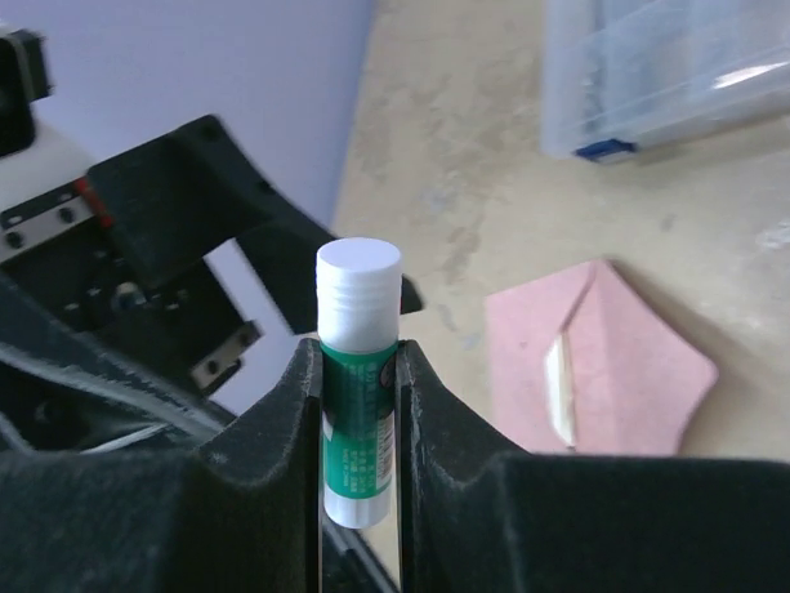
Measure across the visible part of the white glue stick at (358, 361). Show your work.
Real span: about 7.6 cm
Opposite edges: (358, 239), (358, 527)
Apparent span = 527 - 239 = 288 px
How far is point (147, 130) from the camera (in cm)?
66.3
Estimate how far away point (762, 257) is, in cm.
27.7
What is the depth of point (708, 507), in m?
0.033
